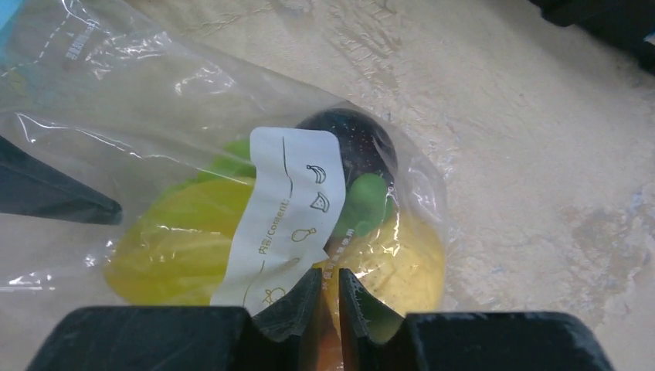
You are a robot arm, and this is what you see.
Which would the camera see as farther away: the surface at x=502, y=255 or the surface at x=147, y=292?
surface at x=502, y=255
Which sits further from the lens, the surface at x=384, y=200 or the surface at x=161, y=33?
surface at x=161, y=33
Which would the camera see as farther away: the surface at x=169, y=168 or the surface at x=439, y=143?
surface at x=439, y=143
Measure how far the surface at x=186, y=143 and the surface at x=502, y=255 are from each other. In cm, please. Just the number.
25.0
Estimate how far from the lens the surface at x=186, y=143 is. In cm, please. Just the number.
21.9
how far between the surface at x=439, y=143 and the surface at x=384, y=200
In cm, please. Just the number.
10.9
